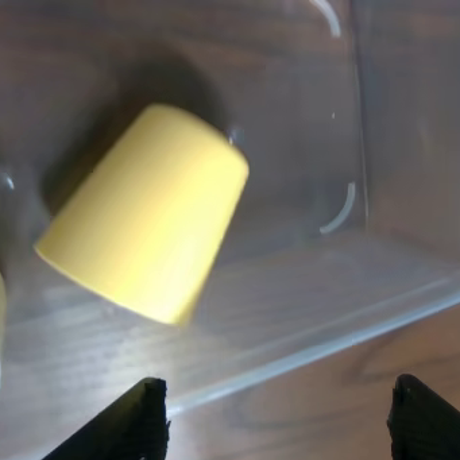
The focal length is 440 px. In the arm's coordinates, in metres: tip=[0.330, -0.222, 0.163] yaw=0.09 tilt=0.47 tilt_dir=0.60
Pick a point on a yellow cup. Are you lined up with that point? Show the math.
Yellow cup: at (132, 238)
Where the gripper would land: (172, 273)
Error right in the picture ≈ -0.015 m
Error up in the picture ≈ 0.015 m
Picture right, in the arm's axes = (cos(yaw), sin(yaw)) = (cos(0.09), sin(0.09)) = (0.996, 0.090)
Picture up, in the arm's axes = (-sin(yaw), cos(yaw)) = (-0.090, 0.996)
Move = error right · picture right + error up · picture up = -0.015 · (0.996, 0.090) + 0.015 · (-0.090, 0.996) = (-0.016, 0.014) m
New position = tip + move = (0.330, -0.222) + (-0.016, 0.014) = (0.314, -0.208) m
Length of the move = √((-0.016)² + 0.014²) = 0.021 m
Lined up (within 0.02 m)? 0.021 ≥ 0.02, so no
